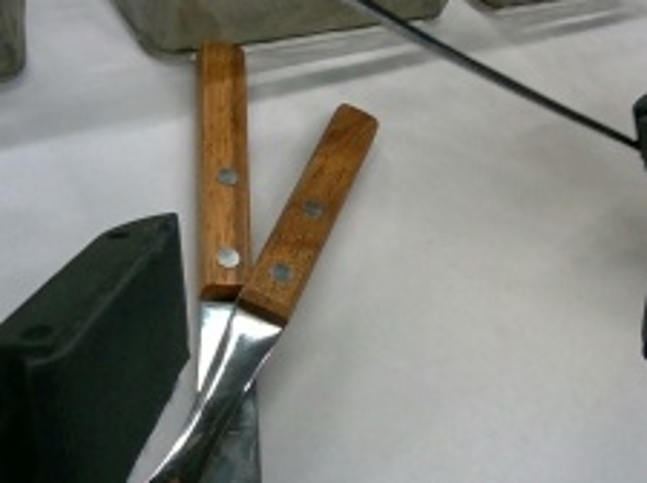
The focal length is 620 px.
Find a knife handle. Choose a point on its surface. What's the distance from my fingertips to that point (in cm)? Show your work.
Where the fingertips would meet: at (424, 240), depth ≈ 11.2 cm
Knife handle: at (303, 228), depth ≈ 16.4 cm
Forward = object depth - fingertip depth = 16.4 - 11.2 = 5.2 cm
Right of the fingertips ≈ -2.7 cm
Down from the fingertips ≈ 0.0 cm
Straight-line distance = sqrt(forward^2 + right^2 + down^2) = sqrt(5.2^2 + (-2.7)^2 + 0.0^2) = 5.9 cm
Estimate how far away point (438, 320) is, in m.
0.184
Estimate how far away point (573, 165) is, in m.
0.263
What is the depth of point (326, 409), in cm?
15.3
